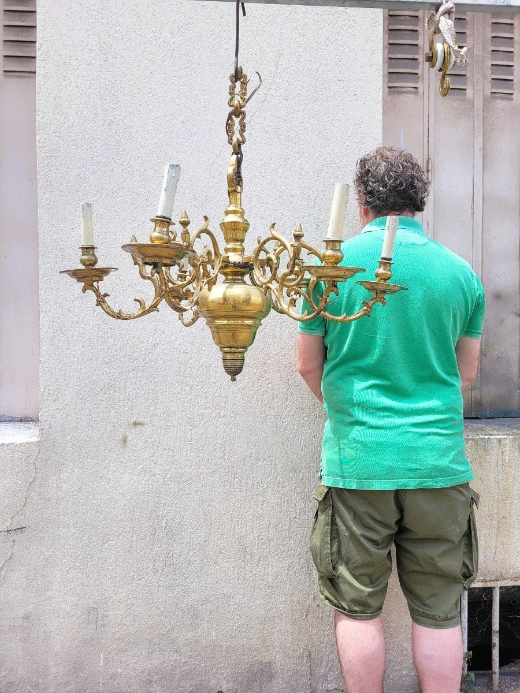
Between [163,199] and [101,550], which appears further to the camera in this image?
[101,550]

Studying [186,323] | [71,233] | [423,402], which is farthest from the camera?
[71,233]

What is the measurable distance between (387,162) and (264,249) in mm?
692

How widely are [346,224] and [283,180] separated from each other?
29 centimetres

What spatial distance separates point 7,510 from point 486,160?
237 centimetres

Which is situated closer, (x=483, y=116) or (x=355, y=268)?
(x=355, y=268)

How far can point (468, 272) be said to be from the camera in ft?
5.80

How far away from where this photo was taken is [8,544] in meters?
2.15

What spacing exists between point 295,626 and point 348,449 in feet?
3.01

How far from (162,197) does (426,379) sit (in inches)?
39.6

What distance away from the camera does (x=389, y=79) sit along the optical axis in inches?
95.7

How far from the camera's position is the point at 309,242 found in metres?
2.20

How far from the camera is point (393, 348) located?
5.47ft

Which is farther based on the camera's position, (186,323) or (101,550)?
(101,550)

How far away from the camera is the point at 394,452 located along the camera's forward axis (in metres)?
1.66

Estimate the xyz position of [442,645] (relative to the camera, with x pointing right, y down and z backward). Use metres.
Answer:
(0.54, 0.89, -1.75)

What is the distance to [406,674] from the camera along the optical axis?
7.41ft

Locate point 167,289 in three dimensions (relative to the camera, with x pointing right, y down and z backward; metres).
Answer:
(-0.18, -0.11, -1.14)

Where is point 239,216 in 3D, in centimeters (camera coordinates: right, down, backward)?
(-4, -27, -123)

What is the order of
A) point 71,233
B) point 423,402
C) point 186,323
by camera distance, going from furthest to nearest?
point 71,233, point 423,402, point 186,323

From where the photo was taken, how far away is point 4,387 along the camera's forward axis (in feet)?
7.72

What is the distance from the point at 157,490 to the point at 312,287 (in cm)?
133

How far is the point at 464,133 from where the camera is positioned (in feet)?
8.09
